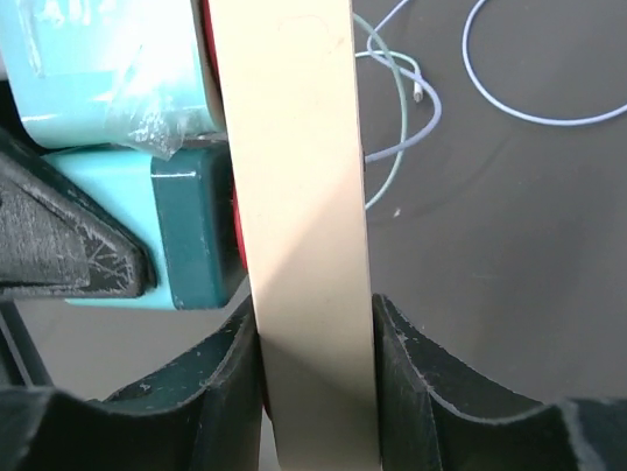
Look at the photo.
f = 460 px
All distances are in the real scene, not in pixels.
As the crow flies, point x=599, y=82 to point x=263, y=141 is 263 mm.
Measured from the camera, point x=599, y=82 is 268 mm away.
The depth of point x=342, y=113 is 93 mm.
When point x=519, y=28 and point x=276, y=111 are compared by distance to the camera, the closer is point x=276, y=111.
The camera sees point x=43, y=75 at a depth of 100 mm.
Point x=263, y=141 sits 95 mm from the camera.
